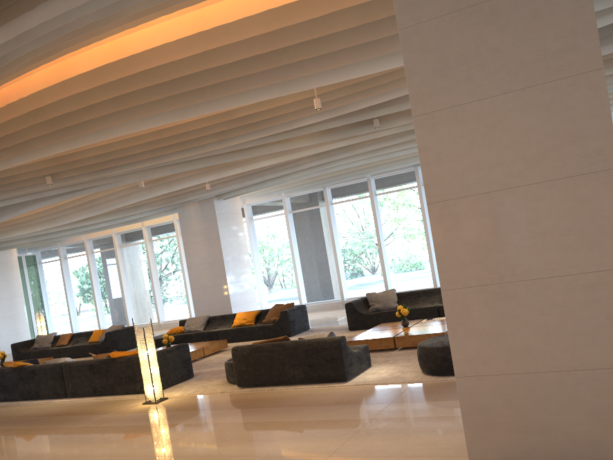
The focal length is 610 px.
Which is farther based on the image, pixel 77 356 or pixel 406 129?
pixel 77 356

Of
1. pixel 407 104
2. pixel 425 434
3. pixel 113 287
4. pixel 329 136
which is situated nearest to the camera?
pixel 425 434

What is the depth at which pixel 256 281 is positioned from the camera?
18809 millimetres

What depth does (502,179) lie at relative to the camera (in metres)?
4.12

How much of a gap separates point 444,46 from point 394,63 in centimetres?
250

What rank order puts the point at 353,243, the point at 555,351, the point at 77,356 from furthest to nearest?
1. the point at 353,243
2. the point at 77,356
3. the point at 555,351

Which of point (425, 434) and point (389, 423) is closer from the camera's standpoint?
point (425, 434)

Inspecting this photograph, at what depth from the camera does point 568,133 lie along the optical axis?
392 cm

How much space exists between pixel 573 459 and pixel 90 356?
1374cm

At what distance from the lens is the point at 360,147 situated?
12167 mm

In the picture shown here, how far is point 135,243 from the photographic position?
69.4 ft

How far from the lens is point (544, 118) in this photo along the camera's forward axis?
3.98 m

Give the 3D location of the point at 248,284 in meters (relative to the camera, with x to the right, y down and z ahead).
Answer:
(-1.62, 1.53, 17.22)

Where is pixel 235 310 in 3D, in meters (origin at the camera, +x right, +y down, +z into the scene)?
(-1.90, 2.17, 16.45)

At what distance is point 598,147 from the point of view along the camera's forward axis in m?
3.84

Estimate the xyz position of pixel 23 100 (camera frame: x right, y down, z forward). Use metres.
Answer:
(-3.30, -1.51, 7.32)

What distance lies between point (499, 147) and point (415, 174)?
12.4m

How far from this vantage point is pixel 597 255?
386 cm

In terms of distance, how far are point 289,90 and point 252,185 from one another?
329 inches

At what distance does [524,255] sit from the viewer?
4.07 m

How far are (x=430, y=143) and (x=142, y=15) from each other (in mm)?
2688

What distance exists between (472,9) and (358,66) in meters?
2.75

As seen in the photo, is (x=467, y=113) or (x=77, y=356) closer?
(x=467, y=113)
